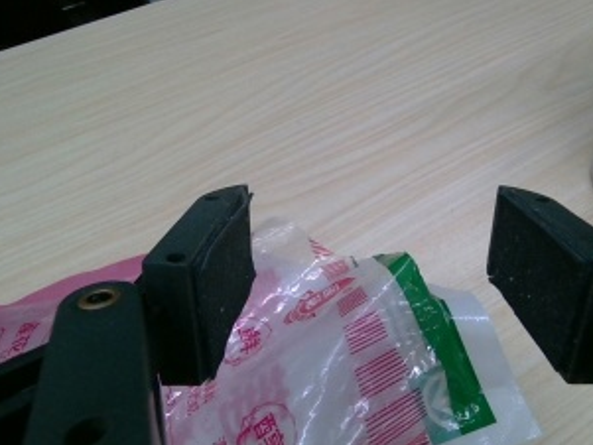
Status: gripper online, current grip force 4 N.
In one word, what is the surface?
Table
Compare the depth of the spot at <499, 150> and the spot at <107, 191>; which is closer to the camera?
the spot at <499, 150>
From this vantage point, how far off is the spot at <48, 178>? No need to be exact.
31 cm
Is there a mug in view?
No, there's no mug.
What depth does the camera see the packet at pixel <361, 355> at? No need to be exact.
13 cm
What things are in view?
Crumpled plastic packaging and black gripper fingers
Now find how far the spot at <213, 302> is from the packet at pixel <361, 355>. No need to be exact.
6 cm
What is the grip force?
4 N
